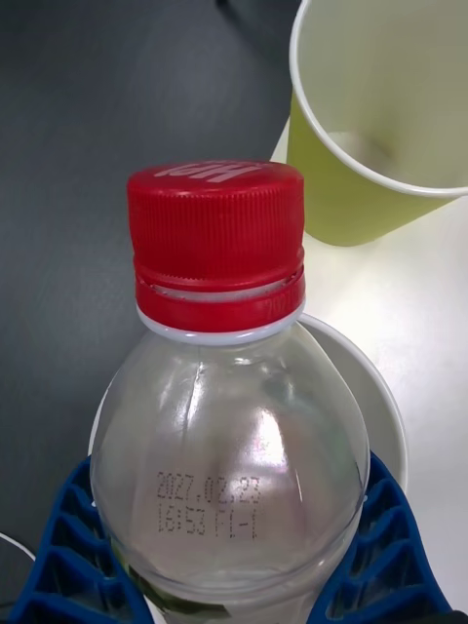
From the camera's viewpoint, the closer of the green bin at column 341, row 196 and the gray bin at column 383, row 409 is the gray bin.
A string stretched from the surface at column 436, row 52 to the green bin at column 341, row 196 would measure 0.17 m.
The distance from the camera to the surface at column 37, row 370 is 0.49 m.
